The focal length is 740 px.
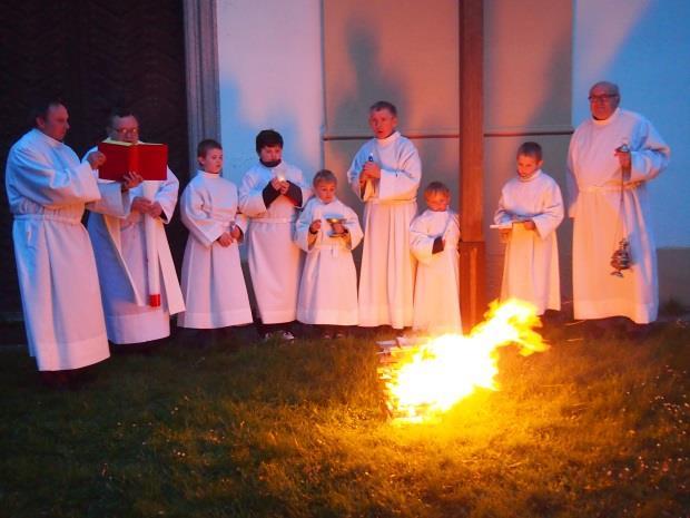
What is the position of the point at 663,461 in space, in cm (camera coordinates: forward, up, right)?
(375, -103, 163)

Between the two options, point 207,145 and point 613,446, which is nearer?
point 613,446

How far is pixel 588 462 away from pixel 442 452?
0.74 meters

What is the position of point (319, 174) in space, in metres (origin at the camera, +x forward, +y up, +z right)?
(6.76, 0.78, -0.23)

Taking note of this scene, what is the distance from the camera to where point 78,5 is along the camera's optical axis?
7801 mm

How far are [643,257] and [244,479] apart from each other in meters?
4.31

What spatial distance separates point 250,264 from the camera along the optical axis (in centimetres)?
691

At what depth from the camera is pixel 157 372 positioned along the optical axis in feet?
19.0

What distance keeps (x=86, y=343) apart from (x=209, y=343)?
1353 mm

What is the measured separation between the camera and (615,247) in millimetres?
6539

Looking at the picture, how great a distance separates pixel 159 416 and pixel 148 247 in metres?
1.93

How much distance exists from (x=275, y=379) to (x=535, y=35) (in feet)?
15.7

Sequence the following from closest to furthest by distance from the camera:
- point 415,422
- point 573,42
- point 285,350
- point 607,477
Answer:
1. point 607,477
2. point 415,422
3. point 285,350
4. point 573,42

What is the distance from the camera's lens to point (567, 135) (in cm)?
781

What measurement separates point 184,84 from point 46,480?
5198 millimetres

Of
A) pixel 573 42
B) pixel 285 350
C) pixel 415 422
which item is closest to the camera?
pixel 415 422

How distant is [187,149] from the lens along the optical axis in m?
8.10

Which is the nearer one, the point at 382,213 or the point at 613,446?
the point at 613,446

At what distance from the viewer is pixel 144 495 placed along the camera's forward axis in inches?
142

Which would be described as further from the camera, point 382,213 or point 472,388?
point 382,213

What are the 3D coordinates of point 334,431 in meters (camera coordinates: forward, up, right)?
(4.22, -0.99, -0.06)

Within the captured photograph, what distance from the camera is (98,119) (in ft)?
26.1

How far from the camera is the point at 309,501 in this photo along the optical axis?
3.46m
